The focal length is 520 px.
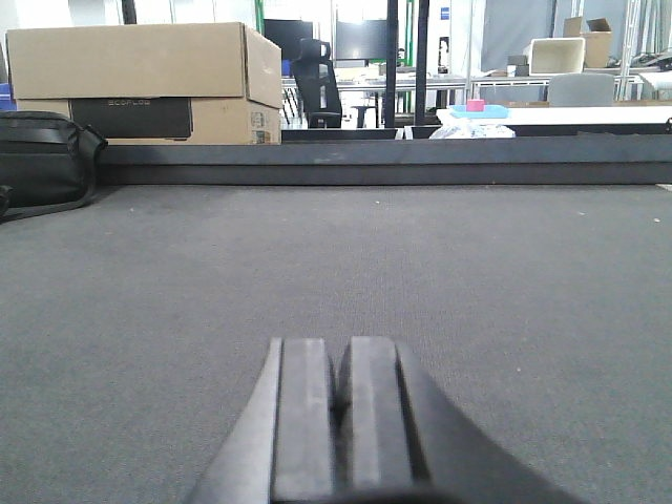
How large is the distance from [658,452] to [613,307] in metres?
0.193

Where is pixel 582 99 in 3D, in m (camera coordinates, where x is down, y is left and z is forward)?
(-0.765, -1.386, 2.932)

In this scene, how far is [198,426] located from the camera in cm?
34.6

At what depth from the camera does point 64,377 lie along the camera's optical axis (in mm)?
405

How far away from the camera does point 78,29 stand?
3.141ft

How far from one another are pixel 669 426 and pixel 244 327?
0.327 m

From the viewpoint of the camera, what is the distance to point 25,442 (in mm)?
338

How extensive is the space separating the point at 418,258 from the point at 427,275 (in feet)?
0.159

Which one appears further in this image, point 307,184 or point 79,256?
point 307,184

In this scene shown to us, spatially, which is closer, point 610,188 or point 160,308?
point 160,308

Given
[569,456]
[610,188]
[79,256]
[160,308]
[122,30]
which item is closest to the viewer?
[569,456]

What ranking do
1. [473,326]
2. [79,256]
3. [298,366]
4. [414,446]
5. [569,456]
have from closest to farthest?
[414,446]
[298,366]
[569,456]
[473,326]
[79,256]

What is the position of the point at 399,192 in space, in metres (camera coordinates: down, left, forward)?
(-0.074, -0.111, 0.891)

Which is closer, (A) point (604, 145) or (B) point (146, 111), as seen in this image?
(A) point (604, 145)

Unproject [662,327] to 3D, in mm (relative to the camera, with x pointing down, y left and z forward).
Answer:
(77, -276, 442)

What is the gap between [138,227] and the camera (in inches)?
29.76

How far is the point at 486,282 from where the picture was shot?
21.19 inches

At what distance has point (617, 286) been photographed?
51.9cm

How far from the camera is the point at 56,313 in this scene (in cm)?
51.0

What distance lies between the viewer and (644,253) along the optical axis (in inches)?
23.53

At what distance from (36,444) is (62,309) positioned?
20.7cm

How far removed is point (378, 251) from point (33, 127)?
0.635 meters

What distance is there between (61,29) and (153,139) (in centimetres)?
25.1
